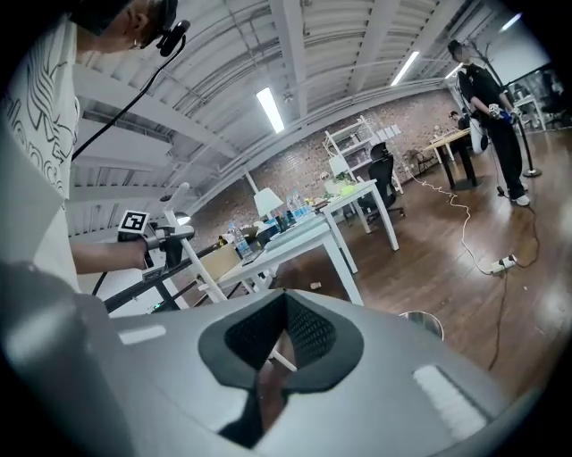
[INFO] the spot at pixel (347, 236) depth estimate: 221 cm
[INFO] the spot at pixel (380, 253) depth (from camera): 127 cm
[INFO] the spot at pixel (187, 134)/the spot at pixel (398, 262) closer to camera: the spot at pixel (398, 262)
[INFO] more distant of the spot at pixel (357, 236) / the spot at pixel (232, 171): the spot at pixel (232, 171)
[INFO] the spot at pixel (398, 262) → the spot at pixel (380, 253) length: 28 cm
